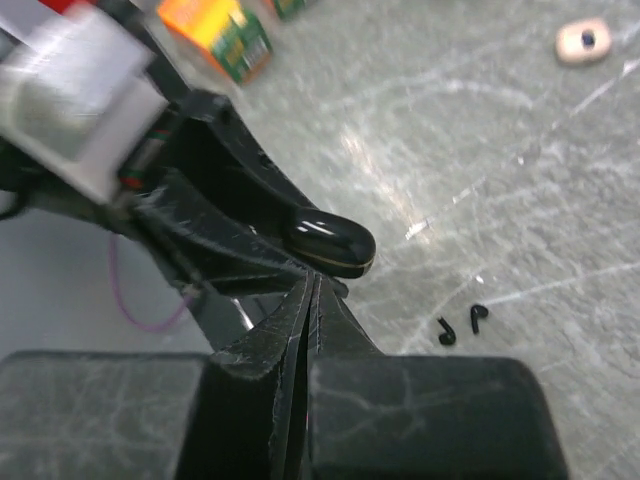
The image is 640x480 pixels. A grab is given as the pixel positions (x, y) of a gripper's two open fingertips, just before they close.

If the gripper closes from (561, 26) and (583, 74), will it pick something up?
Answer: Yes

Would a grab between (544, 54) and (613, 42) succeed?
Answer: Yes

